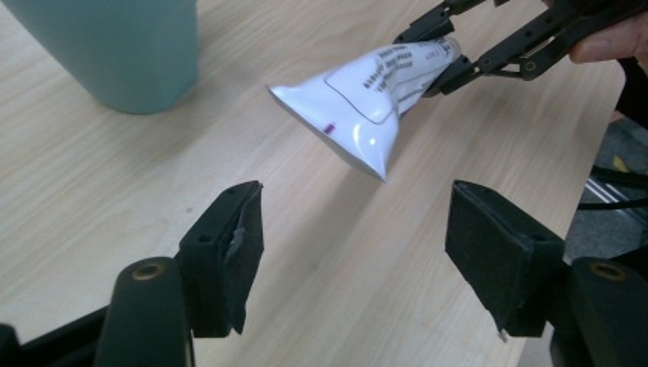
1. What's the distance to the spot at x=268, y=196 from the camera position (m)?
0.221 m.
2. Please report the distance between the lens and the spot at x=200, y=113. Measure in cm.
22.8 cm.
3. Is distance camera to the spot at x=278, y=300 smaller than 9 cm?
No.
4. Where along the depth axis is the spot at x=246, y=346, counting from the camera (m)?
0.190 m.
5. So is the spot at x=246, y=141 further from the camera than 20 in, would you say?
No.
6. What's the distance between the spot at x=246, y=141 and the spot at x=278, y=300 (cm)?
10.7 cm.
